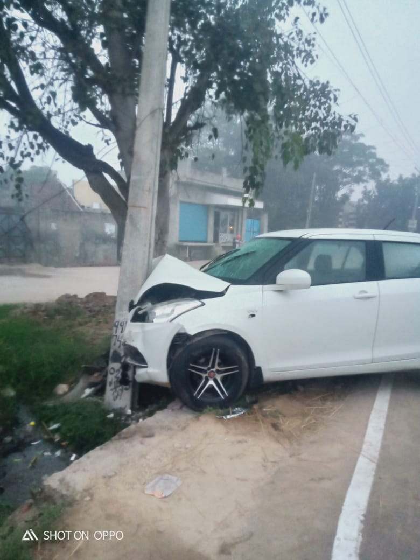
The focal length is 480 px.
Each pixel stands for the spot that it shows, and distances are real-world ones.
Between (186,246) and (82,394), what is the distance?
18.0m

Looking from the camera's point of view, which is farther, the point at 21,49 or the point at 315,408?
the point at 21,49

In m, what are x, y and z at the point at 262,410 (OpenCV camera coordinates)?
(0.48, 1.18, 4.36)

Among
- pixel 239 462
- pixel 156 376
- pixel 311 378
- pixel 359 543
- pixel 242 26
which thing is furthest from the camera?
pixel 242 26

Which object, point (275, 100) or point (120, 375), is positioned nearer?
point (120, 375)

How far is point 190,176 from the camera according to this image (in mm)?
21594

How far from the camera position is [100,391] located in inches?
201

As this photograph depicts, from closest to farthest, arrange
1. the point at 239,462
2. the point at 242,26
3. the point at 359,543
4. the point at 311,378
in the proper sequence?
the point at 359,543 < the point at 239,462 < the point at 311,378 < the point at 242,26

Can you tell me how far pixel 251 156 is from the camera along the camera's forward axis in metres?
8.27

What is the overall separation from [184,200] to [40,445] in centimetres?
1943

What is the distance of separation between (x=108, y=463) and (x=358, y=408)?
7.90 feet

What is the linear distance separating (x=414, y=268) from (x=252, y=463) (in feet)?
8.79

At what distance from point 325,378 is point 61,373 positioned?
3032mm

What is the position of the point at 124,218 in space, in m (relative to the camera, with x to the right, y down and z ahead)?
(-1.27, -0.91, 7.12)

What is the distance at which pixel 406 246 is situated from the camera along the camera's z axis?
16.2ft

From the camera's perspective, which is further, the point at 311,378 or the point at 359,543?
the point at 311,378

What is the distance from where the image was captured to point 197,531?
9.09ft

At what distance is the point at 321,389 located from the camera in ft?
16.4

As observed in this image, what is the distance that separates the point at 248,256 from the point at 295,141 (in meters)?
2.79

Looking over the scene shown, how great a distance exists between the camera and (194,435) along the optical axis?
12.6ft

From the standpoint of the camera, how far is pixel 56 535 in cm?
266

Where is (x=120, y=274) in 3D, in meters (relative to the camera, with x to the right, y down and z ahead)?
(-0.92, -0.06, 4.93)

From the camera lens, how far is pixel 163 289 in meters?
4.64
